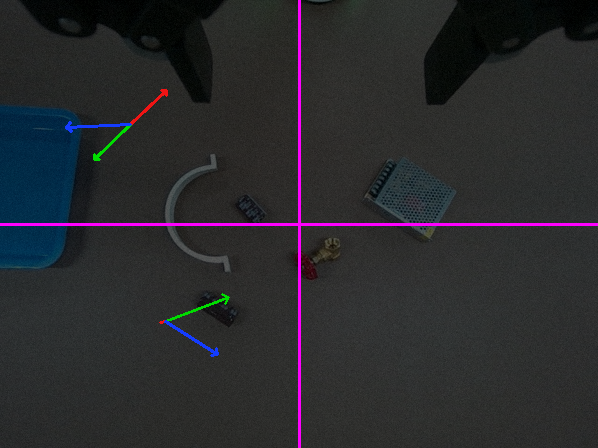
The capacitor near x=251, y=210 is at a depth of 58.9 centimetres.
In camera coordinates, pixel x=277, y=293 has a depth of 59.5 centimetres.
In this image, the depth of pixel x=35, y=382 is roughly 54.4 centimetres.
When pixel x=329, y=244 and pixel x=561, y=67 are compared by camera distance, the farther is pixel x=561, y=67.
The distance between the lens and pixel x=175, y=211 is 60.8 centimetres.
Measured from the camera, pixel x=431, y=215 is 61.0 centimetres away.
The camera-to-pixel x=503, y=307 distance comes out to 61.8 centimetres.
